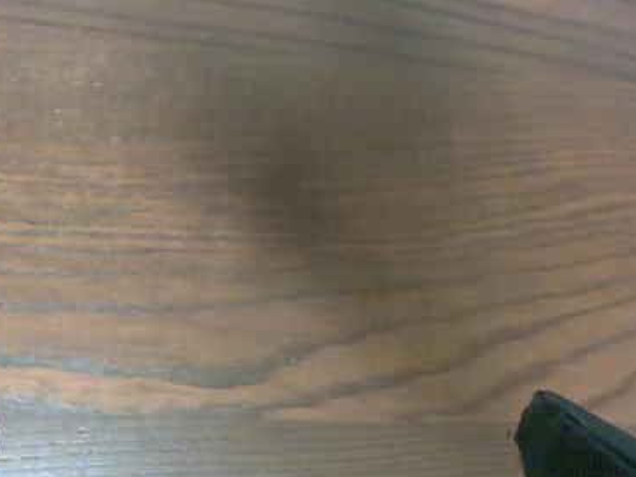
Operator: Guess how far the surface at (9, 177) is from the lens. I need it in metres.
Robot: 0.257 m
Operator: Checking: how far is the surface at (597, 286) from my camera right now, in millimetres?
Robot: 316 mm
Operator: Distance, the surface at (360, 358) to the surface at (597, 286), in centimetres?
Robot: 13.6 cm
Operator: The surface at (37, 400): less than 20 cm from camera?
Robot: no
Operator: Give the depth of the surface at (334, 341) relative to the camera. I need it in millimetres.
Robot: 278 mm
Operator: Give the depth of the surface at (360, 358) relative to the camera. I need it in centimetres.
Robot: 27.9 cm
